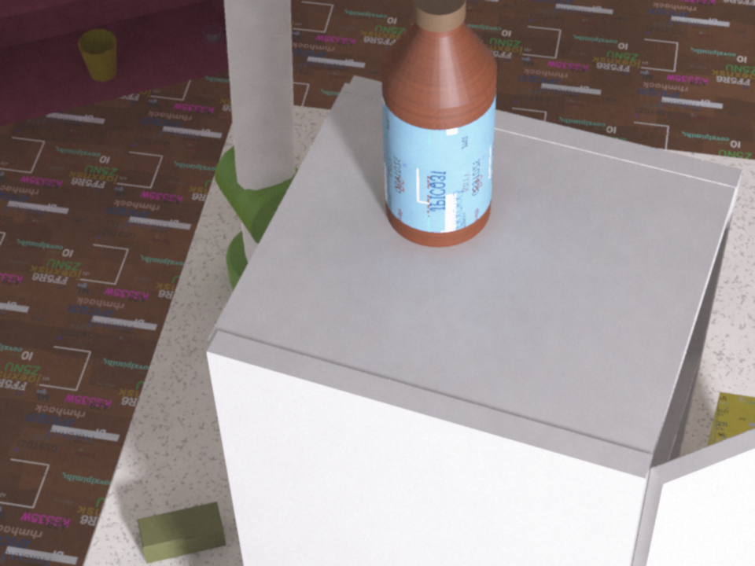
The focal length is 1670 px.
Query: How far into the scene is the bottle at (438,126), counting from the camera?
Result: I'd estimate 0.98 m.
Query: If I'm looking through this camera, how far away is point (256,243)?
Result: The camera is 1.70 m from point (256,243).
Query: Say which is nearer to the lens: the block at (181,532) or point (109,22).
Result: Going with the block at (181,532).
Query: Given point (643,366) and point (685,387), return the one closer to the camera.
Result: Point (643,366) is the nearer one.
